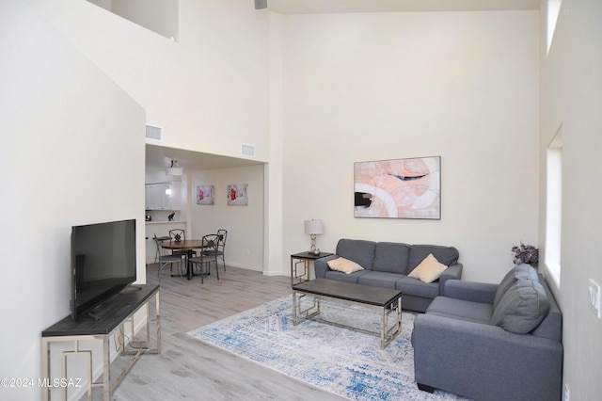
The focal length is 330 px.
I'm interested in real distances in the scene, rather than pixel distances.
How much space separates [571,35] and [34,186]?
352cm

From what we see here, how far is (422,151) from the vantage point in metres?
5.42

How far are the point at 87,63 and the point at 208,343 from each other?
9.60ft

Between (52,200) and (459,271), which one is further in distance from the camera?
(459,271)

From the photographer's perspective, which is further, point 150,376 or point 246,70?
point 246,70

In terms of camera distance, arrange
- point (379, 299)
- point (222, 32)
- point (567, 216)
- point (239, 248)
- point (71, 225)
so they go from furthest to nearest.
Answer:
point (239, 248) > point (222, 32) > point (379, 299) > point (71, 225) > point (567, 216)

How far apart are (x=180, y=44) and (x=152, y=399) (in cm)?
478

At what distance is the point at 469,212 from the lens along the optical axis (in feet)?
16.5

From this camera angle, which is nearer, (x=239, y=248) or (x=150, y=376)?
(x=150, y=376)

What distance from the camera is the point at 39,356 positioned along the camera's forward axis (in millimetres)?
2074

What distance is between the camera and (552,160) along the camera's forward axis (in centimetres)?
371

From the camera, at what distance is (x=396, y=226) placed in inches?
222

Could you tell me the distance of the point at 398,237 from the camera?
18.4 feet

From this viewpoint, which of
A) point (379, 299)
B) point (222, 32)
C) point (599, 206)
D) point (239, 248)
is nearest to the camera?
point (599, 206)

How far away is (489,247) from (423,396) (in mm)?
3070

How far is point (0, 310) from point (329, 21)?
21.1ft

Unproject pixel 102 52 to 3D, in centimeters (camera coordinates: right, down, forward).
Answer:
(-251, -188, 417)

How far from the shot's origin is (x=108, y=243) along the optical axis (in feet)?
9.04

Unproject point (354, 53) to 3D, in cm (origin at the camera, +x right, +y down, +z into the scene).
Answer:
(98, -272, 607)

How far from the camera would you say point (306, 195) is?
6.65 metres

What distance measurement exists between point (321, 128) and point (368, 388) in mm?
4756

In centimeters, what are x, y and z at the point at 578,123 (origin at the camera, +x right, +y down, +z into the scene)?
(156, -43, 184)

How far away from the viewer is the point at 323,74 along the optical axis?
6371 millimetres
